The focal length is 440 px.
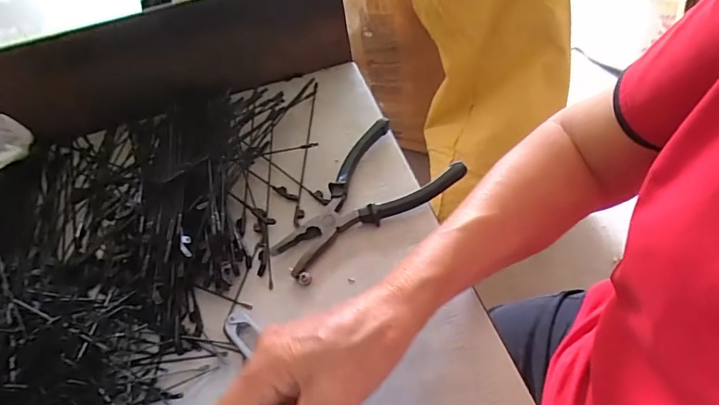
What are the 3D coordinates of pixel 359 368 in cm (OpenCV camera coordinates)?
(0.0, 8.4, 22.6)

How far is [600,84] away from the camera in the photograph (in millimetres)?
1645

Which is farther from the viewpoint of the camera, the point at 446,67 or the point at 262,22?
the point at 446,67

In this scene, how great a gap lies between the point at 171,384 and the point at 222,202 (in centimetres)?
14.8

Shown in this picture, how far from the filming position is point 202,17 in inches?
18.92

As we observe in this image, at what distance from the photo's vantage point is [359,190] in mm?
407

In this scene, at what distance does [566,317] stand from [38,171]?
0.575 m

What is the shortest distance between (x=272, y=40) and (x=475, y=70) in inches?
24.87

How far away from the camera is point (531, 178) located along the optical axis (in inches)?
12.49

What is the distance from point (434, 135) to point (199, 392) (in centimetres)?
104.3

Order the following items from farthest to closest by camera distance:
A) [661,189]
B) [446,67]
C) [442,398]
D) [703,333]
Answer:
[446,67] > [442,398] > [661,189] > [703,333]

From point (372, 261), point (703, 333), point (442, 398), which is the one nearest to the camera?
point (703, 333)

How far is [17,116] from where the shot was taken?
18.55 inches

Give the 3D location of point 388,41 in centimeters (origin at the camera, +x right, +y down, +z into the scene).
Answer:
(7.0, -38.8, 107.5)

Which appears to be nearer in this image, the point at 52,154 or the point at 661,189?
the point at 661,189

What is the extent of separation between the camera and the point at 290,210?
40.9 cm

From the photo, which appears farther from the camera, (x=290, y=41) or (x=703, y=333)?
(x=290, y=41)

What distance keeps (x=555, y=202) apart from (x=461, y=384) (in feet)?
0.469

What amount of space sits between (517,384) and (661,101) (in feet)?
0.634

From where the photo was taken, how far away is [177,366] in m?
0.324

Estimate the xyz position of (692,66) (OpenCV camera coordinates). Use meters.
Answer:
(0.180, -0.073, 0.240)

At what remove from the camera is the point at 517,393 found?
282mm

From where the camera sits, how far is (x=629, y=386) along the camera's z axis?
0.266 m
